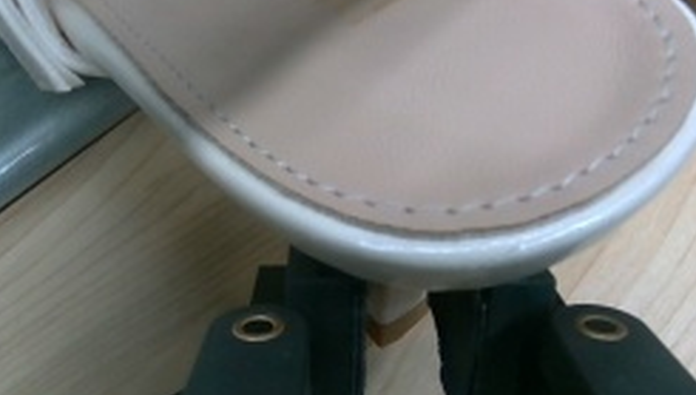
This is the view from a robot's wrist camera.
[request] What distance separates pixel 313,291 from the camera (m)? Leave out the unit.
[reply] 0.082
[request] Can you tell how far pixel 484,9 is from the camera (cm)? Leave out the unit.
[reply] 9.0
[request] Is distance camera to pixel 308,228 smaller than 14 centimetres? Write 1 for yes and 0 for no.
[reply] 1
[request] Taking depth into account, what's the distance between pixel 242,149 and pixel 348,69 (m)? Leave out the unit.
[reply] 0.018
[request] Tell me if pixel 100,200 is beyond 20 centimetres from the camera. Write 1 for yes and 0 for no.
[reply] 0
